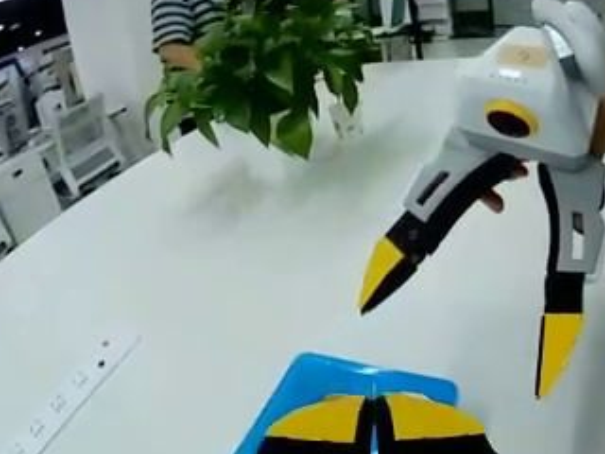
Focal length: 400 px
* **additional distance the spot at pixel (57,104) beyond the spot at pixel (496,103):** 261.9 centimetres
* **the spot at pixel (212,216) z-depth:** 66.1 centimetres
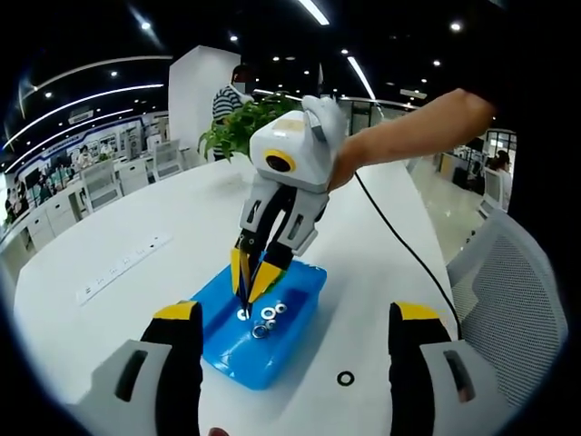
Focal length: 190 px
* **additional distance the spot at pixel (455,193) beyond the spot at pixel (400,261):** 294.6 centimetres
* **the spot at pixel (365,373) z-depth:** 15.0 centimetres
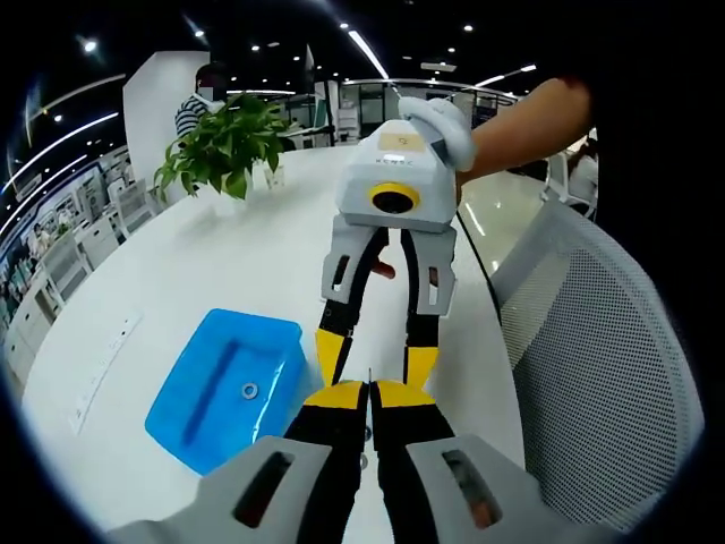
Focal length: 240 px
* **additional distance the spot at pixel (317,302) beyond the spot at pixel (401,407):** 23.8 centimetres
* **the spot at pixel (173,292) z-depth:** 33.5 centimetres
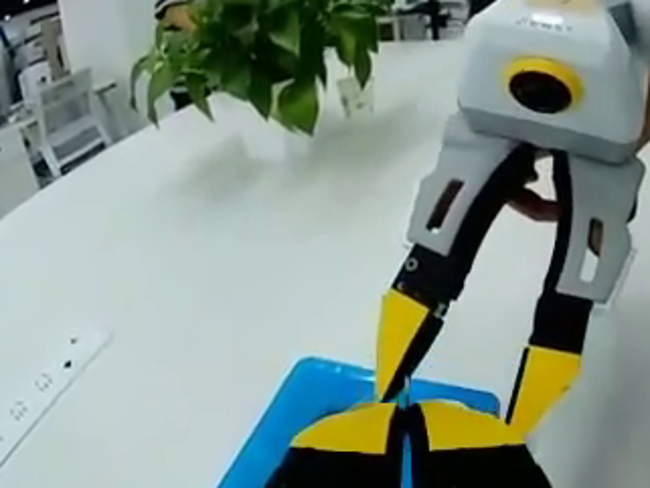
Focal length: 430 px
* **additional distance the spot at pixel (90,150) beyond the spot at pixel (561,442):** 212.4 centimetres
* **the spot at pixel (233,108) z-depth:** 103.5 centimetres
